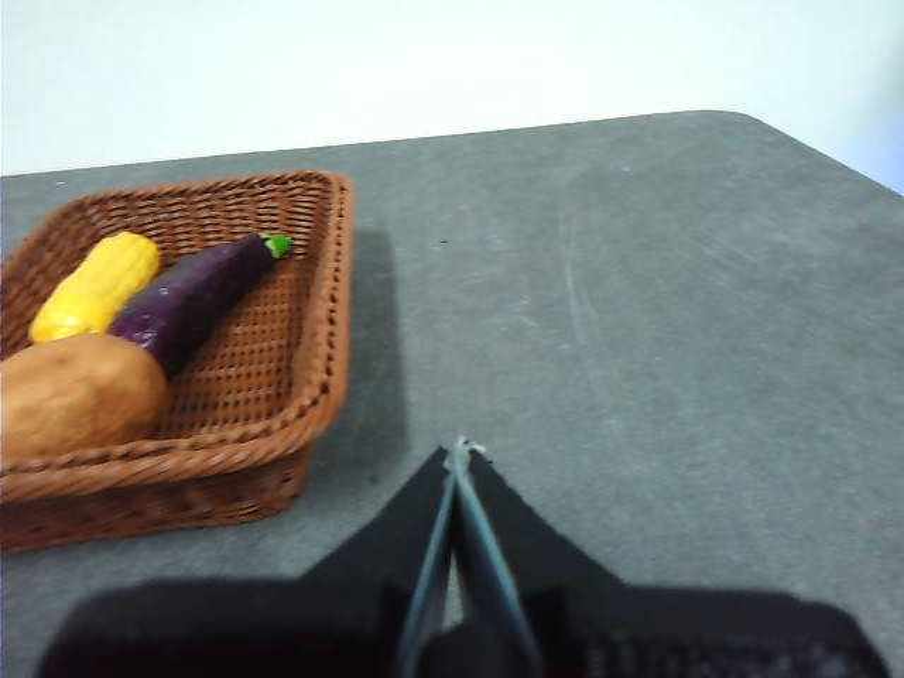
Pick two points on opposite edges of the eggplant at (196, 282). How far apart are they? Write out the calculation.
Physical size ≈ 3.7 cm
Opposite edges: (176, 264), (227, 311)
Size in the image = √((227 − 176)² + (311 − 264)²) = 69 px
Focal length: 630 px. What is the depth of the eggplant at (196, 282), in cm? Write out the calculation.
Depth = focal length × physical size / size in the image = 630 × 3.7 / 69 = 33.8 cm
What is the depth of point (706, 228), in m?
0.486
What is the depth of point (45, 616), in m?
0.238
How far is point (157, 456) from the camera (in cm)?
22.1
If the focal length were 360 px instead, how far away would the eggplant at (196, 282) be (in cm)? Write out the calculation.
Depth = focal length × physical size / size in the image = 360 × 3.7 / 69 = 19.3 cm
